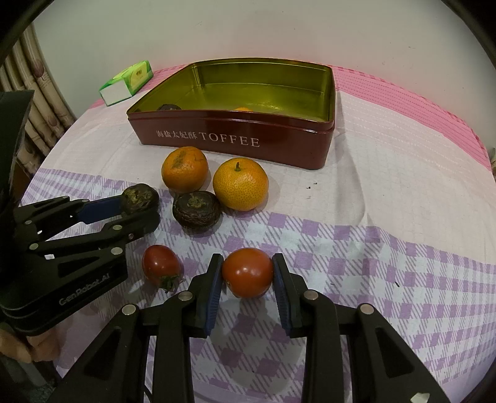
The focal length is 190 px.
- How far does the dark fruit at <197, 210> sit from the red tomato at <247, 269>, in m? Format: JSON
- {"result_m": 0.056}
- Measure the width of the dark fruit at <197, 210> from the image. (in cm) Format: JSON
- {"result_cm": 3.6}
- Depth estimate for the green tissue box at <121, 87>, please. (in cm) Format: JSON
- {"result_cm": 31.5}
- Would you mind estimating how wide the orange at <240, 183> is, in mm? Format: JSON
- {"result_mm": 39}
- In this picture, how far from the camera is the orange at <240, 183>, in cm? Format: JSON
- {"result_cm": 13.0}
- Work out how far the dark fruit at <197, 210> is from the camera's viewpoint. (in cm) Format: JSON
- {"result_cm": 13.2}
